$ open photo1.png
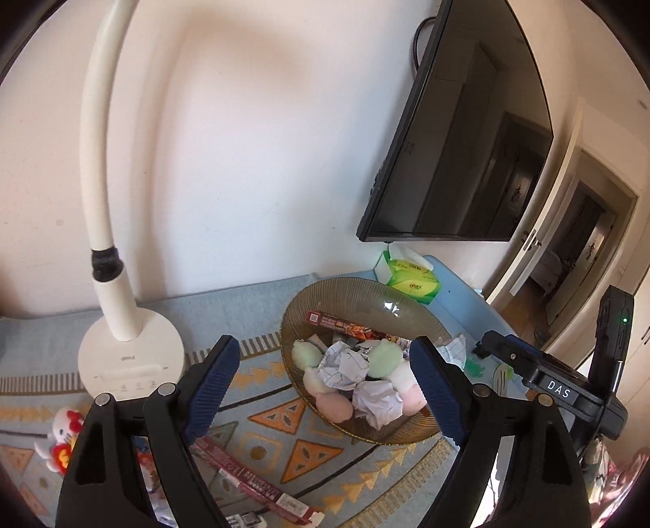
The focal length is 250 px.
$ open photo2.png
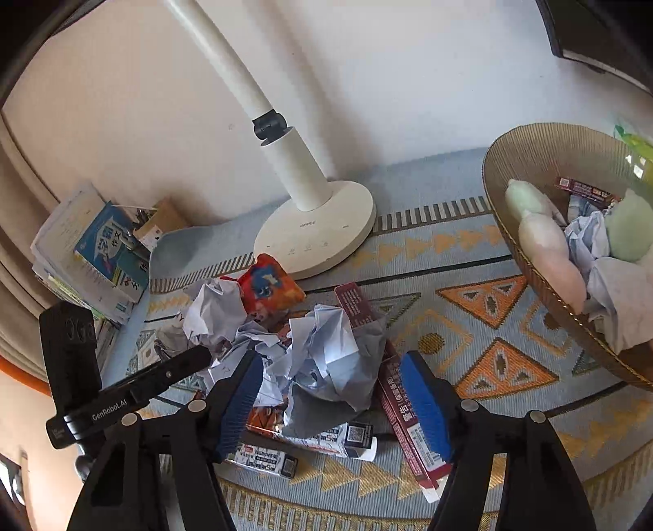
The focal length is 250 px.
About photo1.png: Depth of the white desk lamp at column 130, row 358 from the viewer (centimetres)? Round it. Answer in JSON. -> {"answer_cm": 23}
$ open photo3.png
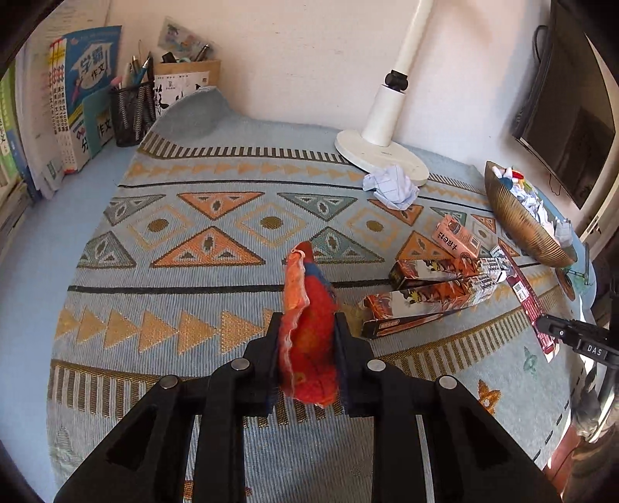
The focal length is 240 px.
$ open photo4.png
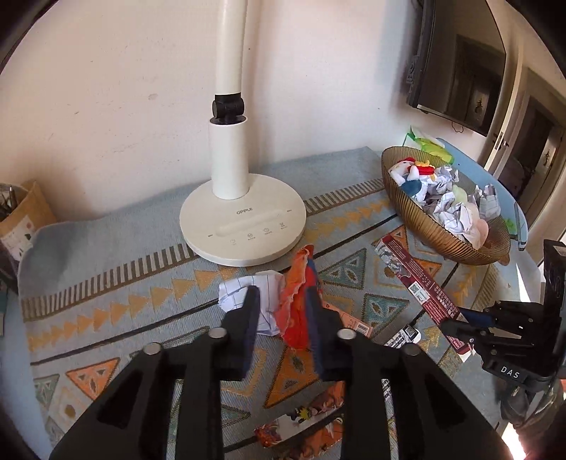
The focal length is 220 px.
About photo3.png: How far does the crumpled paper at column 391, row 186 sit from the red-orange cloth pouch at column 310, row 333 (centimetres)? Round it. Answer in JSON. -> {"answer_cm": 20}
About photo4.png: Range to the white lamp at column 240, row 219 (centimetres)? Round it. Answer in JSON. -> {"answer_cm": 25}
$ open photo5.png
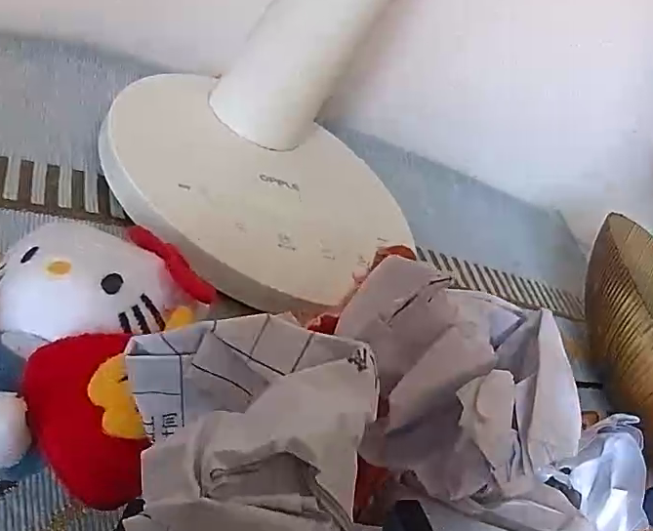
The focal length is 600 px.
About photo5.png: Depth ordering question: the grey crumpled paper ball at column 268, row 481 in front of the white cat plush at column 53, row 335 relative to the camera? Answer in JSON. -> {"answer": true}
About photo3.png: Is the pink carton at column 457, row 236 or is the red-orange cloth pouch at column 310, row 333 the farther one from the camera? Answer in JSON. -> {"answer": "pink carton"}
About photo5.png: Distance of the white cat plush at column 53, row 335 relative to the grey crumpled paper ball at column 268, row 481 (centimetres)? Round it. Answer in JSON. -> {"answer_cm": 6}
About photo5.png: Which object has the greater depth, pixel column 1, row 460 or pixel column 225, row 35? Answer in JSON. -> {"answer": "pixel column 225, row 35"}
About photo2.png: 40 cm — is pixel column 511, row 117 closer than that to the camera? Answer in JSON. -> {"answer": true}
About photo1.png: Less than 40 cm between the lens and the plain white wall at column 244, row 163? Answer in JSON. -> {"answer": true}
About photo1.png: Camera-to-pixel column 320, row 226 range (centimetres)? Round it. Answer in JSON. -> {"answer_cm": 43}
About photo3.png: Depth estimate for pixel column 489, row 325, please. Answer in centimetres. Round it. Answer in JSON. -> {"answer_cm": 17}
